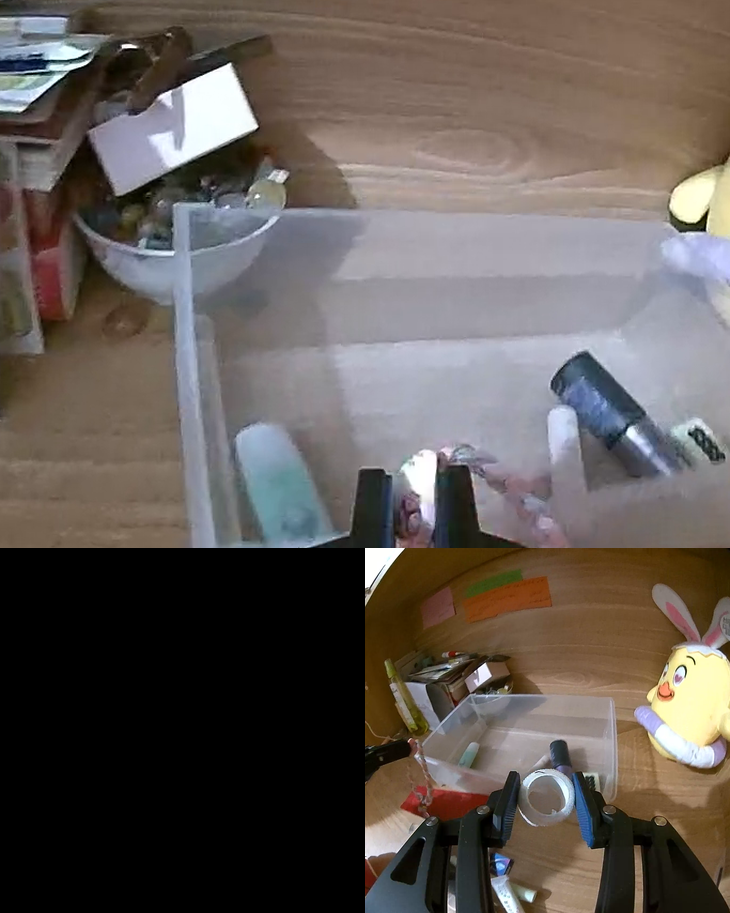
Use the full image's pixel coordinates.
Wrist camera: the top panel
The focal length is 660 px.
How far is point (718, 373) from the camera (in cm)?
30.9
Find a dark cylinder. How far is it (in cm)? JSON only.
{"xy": [617, 411], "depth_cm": 28.9}
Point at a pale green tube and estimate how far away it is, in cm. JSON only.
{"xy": [282, 488], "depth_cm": 23.2}
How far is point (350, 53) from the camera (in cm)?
33.8
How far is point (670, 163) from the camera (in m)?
0.438
